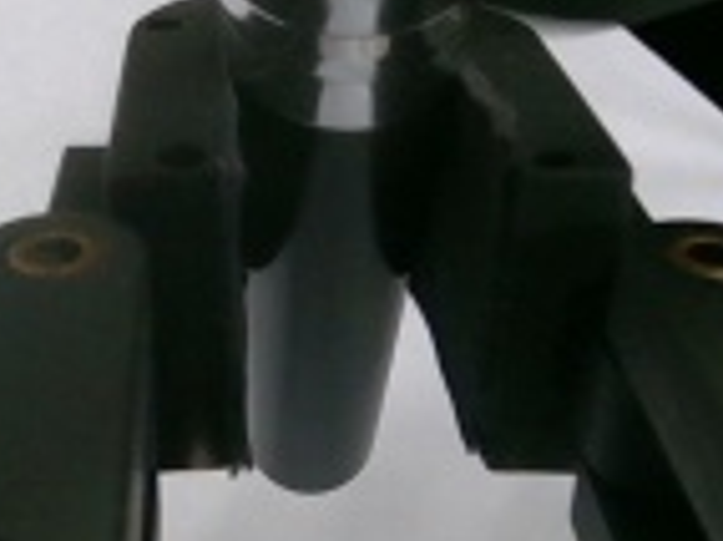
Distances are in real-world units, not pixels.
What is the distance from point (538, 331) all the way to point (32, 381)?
0.137ft

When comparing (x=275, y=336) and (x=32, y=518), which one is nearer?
(x=32, y=518)

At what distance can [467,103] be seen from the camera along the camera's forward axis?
9.4 cm

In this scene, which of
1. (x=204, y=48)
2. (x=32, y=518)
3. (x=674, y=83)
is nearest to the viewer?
(x=32, y=518)

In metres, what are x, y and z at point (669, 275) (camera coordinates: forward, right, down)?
(0.078, 0.021, 0.000)

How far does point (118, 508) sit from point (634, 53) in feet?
1.375

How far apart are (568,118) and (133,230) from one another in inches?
1.43

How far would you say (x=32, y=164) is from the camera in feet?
0.710

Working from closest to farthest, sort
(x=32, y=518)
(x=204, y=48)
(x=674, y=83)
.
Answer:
(x=32, y=518), (x=204, y=48), (x=674, y=83)

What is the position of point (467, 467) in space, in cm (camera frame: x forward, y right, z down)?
(24.3, 2.2, 4.2)

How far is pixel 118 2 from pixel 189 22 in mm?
173

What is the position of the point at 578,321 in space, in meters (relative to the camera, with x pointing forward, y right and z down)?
(0.088, 0.017, 0.004)

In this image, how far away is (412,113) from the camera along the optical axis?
0.311ft

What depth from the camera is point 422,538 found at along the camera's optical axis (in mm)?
223

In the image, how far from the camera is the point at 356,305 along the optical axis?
0.112m

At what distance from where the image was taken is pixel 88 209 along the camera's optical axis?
0.089m

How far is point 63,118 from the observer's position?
0.230m

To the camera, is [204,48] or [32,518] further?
[204,48]

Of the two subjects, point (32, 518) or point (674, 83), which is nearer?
point (32, 518)

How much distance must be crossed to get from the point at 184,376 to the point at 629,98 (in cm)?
35.8

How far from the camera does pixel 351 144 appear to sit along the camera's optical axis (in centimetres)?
9.5

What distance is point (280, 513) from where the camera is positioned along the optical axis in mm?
204

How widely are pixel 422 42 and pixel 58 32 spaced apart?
176 millimetres
